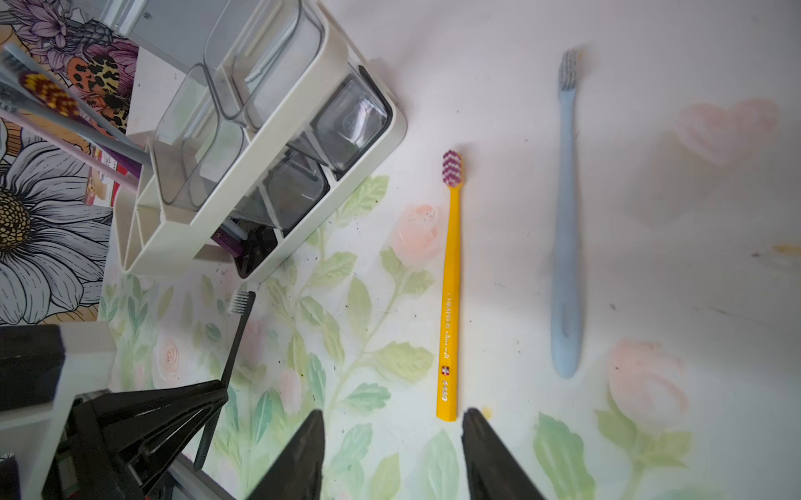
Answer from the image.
the yellow toothbrush at (452, 160) side relative to gripper (left/right):
right
the pale blue toothbrush at (565, 297) side relative to gripper (left/right):
right
end effector approach offset of the yellow toothbrush at (452, 160):
0.146 meters
forward reach from the fingertips to the pale blue toothbrush at (565, 297):
0.083 meters
Fingers up or down in cam image for the yellow toothbrush at (452, 160):
up
